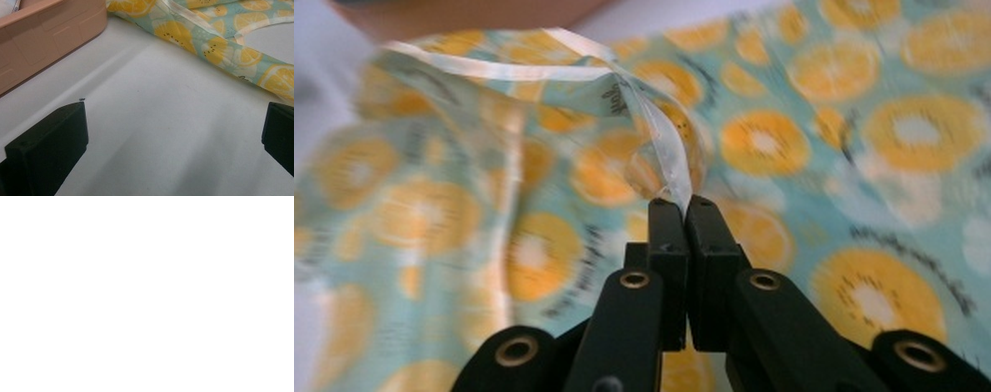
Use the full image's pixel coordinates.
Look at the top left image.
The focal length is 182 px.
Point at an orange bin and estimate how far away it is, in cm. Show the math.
Position in the image: (32, 42)
Edges: (17, 11), (50, 63)
Size in pixels = sqrt((50 - 17)**2 + (63 - 11)**2) = 62 px
Physical size ~ 4.6 cm
Depth = focal length * physical size / size in pixels = 182 * 4.6 / 62 = 13.5 cm
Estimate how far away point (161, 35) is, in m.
0.185
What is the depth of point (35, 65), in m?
0.141
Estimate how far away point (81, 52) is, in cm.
16.9
